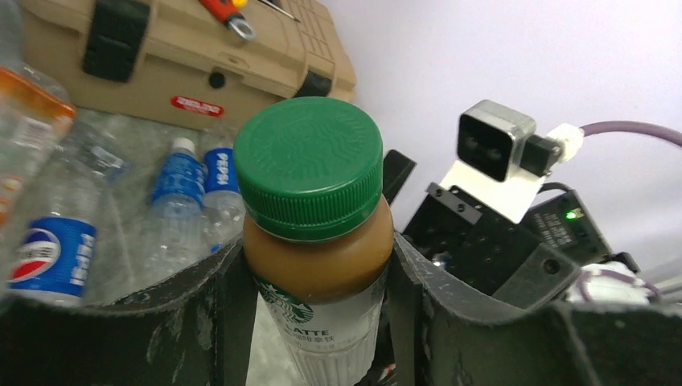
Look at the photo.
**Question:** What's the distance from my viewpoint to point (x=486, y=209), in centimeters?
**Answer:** 22.4 centimeters

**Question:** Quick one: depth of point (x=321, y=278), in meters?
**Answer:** 0.105 meters

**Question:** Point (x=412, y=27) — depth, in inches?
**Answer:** 24.2 inches

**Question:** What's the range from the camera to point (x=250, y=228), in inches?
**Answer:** 4.4 inches

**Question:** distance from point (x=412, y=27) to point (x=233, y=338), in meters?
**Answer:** 0.632 meters

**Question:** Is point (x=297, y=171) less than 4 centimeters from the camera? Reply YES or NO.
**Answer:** NO

